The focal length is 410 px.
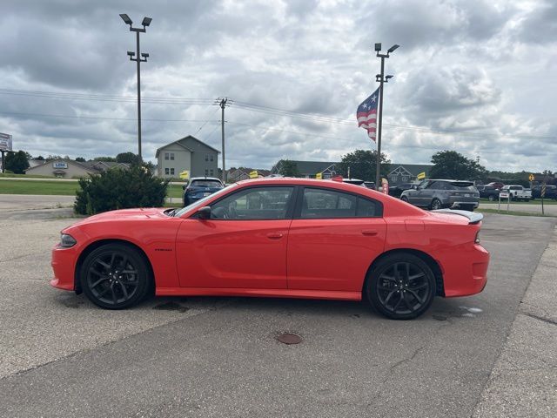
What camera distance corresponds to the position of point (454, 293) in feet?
14.4

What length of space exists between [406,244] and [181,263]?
7.77ft

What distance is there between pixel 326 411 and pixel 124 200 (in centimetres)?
1250

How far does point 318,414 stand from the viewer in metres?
2.59

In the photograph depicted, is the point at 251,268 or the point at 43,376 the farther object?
the point at 251,268

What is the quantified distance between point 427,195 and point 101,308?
58.0 feet

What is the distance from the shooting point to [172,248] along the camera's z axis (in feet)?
14.1

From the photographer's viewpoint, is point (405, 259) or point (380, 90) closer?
point (405, 259)

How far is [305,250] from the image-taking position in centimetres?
426

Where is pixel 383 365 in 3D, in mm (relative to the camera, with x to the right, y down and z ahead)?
(848, 1263, 3305)

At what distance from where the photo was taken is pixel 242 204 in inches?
175

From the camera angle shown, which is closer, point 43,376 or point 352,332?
point 43,376

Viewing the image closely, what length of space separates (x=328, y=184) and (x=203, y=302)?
6.48 feet

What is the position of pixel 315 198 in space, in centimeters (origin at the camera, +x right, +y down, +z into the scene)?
(40, -12, 446)

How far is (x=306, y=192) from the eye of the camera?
4488 mm

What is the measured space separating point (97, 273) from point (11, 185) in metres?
41.9

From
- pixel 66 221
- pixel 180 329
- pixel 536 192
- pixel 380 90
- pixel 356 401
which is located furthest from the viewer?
pixel 536 192

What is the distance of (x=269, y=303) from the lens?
187 inches

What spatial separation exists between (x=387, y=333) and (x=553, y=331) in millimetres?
1760

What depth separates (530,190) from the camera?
42031mm

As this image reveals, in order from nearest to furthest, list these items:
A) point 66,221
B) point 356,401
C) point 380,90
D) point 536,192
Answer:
1. point 356,401
2. point 66,221
3. point 380,90
4. point 536,192

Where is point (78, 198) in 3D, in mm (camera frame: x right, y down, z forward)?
(-6915, -347, 14148)

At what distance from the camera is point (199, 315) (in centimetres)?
430
